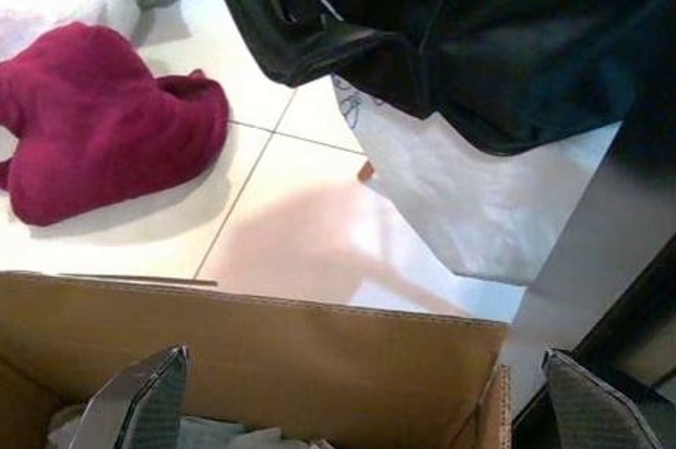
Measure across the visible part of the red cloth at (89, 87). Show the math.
Real span ≈ 26.4 cm
Opposite edges: (70, 24), (124, 199)
Span in the image = √((124 − 70)² + (199 − 24)²) = 183 px
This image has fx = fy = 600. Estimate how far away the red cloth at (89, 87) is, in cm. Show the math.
Distance = focal length × real span ÷ span in the image = 600 × 26.4 ÷ 183 = 86.6 cm
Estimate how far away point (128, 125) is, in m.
0.891
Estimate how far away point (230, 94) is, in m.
1.091
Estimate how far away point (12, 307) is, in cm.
44.6
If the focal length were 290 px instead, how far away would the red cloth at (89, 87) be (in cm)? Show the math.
Distance = focal length × real span ÷ span in the image = 290 × 26.4 ÷ 183 = 41.8 cm
